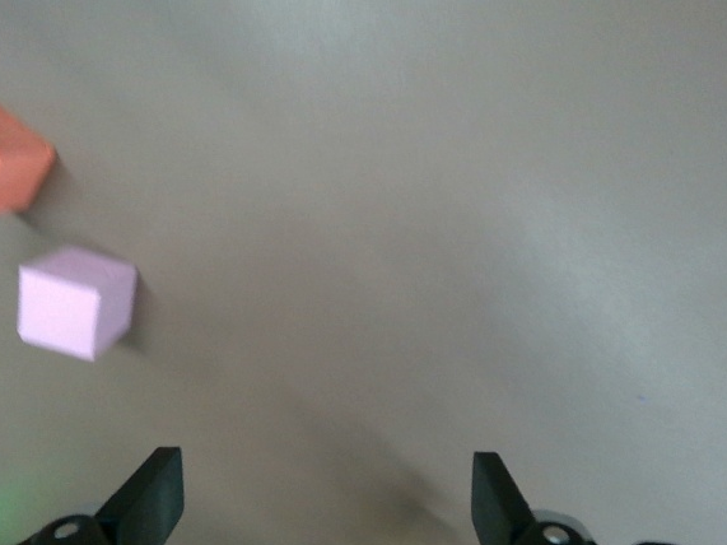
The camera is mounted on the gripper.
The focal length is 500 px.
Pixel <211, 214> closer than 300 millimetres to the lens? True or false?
False.

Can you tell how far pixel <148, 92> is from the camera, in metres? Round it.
Roughly 0.38 metres.

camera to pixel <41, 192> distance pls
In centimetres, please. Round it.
Roughly 41 centimetres.

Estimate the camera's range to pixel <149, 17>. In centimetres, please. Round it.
Roughly 36 centimetres.

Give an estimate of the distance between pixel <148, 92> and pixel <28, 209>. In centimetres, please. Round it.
Roughly 15 centimetres.

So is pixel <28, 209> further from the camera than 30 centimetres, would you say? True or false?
True.

